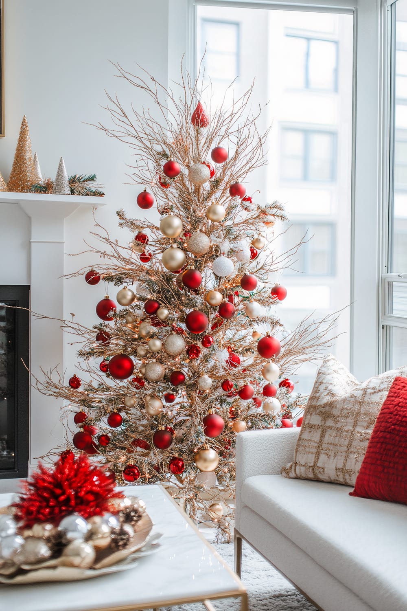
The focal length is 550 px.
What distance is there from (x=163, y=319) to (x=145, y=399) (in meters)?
0.35

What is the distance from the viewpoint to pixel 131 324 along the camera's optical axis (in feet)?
7.72

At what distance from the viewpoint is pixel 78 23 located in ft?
9.53

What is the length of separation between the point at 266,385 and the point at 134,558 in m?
1.22

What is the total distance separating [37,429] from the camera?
2.85m

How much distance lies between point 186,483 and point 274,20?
8.50 ft

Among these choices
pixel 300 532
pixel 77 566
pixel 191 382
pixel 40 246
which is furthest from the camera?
pixel 40 246

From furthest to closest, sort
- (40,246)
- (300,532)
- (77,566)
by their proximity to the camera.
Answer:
(40,246) → (300,532) → (77,566)

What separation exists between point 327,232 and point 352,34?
3.85ft

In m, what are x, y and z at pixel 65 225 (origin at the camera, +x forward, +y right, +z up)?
(2.90, -0.72, 0.42)

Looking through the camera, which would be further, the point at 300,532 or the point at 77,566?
the point at 300,532

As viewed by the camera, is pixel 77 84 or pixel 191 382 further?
pixel 77 84

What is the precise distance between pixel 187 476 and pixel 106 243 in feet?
4.19

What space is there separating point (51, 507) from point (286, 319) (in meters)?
2.16

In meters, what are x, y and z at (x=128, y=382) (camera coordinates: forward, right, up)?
(2.46, -0.33, -0.34)

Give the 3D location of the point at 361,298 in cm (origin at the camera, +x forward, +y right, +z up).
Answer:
(324, 92, 4)

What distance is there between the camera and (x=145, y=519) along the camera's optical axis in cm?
143

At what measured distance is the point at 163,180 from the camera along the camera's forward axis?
236cm

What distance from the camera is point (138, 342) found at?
2338 mm

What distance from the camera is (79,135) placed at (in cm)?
289

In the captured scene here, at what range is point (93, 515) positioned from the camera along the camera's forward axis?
1.30m

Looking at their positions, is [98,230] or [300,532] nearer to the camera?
[300,532]

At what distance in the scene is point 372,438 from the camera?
174 cm
